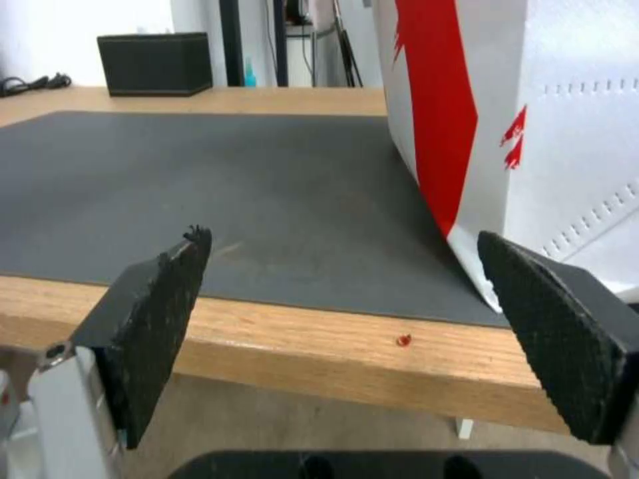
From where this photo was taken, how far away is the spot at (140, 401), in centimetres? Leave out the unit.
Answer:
7.8
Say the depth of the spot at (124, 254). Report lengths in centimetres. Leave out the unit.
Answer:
24.9
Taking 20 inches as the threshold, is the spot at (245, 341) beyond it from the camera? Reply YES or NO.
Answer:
NO
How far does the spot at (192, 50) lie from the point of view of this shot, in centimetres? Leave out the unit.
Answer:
73.0
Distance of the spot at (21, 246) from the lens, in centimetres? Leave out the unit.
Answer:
26.3
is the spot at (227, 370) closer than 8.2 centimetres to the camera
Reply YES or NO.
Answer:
NO
